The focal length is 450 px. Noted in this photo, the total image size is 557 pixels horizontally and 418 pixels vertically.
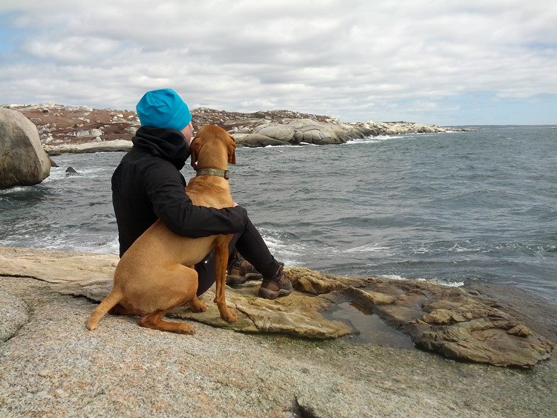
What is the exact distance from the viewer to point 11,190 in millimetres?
18094

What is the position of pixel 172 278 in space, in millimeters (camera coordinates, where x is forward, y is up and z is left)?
(3602, -558, 850)

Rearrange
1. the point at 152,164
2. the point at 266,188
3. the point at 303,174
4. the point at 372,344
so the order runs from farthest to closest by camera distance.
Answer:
the point at 303,174 → the point at 266,188 → the point at 372,344 → the point at 152,164

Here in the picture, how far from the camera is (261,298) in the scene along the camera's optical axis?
514 centimetres

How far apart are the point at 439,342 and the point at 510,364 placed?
679 millimetres

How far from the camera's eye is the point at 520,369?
4.41m

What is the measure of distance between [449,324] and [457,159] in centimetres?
3387

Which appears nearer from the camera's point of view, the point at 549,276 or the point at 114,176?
the point at 114,176

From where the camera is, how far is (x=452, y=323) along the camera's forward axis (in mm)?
5133

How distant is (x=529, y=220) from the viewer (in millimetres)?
13523

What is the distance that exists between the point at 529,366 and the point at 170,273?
358 centimetres

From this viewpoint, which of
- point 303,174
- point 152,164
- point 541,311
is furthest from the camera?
point 303,174

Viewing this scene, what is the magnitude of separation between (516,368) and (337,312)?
75.5 inches

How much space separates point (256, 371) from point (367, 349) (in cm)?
154

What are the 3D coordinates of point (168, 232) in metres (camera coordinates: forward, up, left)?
(3.70, -0.19, 0.90)

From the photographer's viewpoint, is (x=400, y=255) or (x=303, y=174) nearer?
(x=400, y=255)

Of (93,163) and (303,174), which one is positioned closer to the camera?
(303,174)

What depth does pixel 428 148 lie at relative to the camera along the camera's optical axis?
5153 cm

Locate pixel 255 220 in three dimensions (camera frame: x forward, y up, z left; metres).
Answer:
(13.88, -0.35, 0.71)

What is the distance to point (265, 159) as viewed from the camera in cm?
3722

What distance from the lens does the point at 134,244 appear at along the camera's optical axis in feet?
12.0

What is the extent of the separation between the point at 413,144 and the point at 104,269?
59.5 meters

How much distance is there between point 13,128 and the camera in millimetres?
17094
